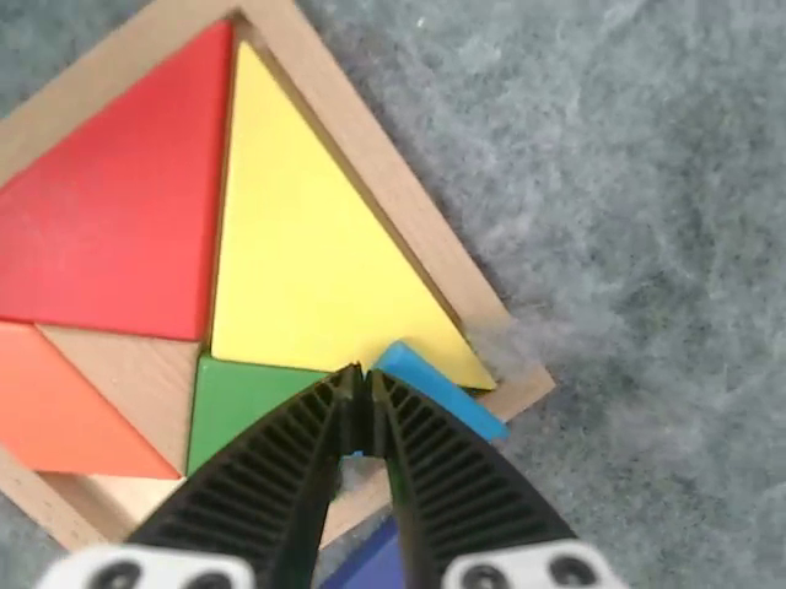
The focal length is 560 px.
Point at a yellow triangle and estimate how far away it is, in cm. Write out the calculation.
Location: (307, 270)
Edges: (213, 329), (372, 212)
Apparent span = √((372 - 213)² + (329 - 212)²) = 197 px
Actual span ≈ 4.5 cm
Depth = focal length × actual span / apparent span = 560 × 4.5 / 197 = 12.8 cm
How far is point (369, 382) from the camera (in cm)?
12.4
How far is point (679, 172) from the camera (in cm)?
13.7
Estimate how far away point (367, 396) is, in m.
0.122
